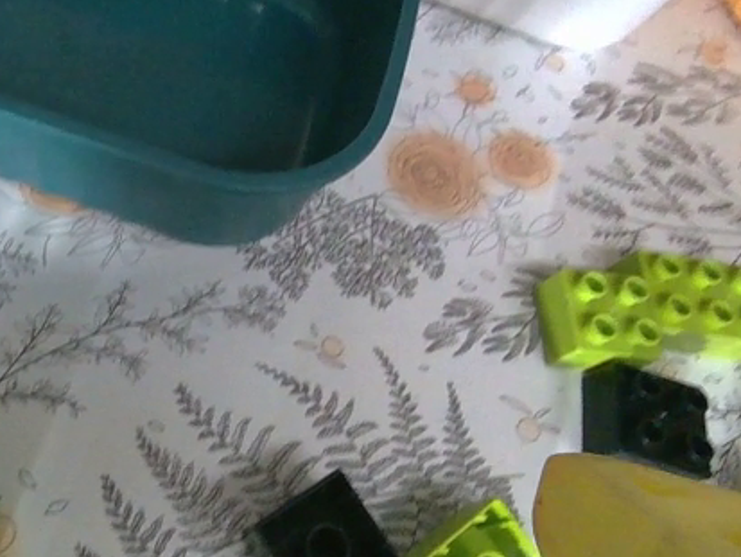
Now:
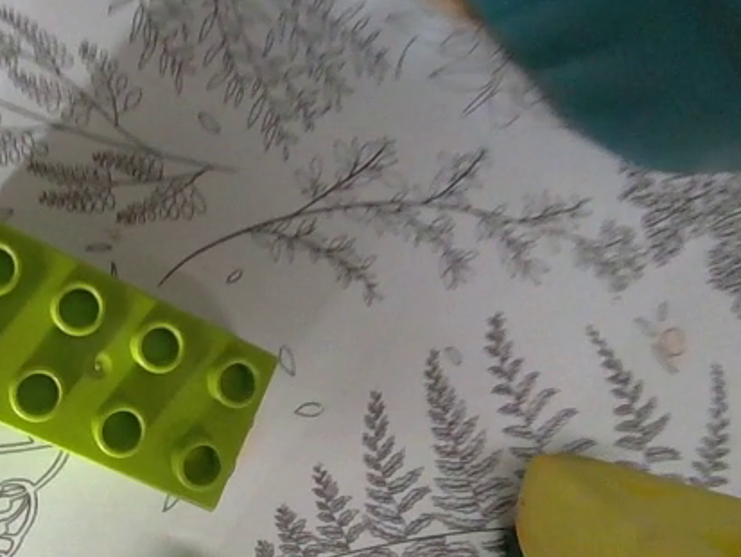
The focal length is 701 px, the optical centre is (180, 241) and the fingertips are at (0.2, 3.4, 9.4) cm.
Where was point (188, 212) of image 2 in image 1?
out of view
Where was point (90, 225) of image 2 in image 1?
out of view
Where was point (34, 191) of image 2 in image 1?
out of view
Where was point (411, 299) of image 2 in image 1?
[108, 400]
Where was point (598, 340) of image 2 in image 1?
[269, 370]
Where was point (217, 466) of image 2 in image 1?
out of view
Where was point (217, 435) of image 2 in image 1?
out of view
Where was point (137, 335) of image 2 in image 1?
out of view
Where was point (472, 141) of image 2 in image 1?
[115, 280]
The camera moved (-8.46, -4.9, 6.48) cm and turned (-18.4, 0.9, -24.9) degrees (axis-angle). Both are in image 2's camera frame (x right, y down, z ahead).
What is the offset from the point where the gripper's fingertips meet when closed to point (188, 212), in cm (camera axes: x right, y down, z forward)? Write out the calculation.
Same point in image 1: out of view, so can't triangulate
Depth by eye ≈ 15.1 cm
Right of the camera = (x - centre x) · depth / focal length = (188 - 180) · 15.1 / 701 = 0.2 cm
Down from the camera = (y - centre y) · depth / focal length = (212 - 241) · 15.1 / 701 = -0.6 cm
From the fingertips = (right, down, depth) - fingertips = (0.2, -0.6, 15.1) - (0.2, 3.4, 9.4) = (0.0, -4.0, 5.7) cm
Would the fingertips close on that exact spot? no
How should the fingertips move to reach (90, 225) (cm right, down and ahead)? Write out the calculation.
Same point in image 1: out of view, so can't triangulate
Depth by eye ≈ 14.5 cm
Right of the camera = (x - centre x) · depth / focal length = (90 - 180) · 14.5 / 701 = -1.9 cm
Down from the camera = (y - centre y) · depth / focal length = (225 - 241) · 14.5 / 701 = -0.3 cm
From the fingertips = (right, down, depth) - fingertips = (-1.9, -0.3, 14.5) - (0.2, 3.4, 9.4) = (-2.1, -3.7, 5.1) cm
Would the fingertips close on that exact spot? no
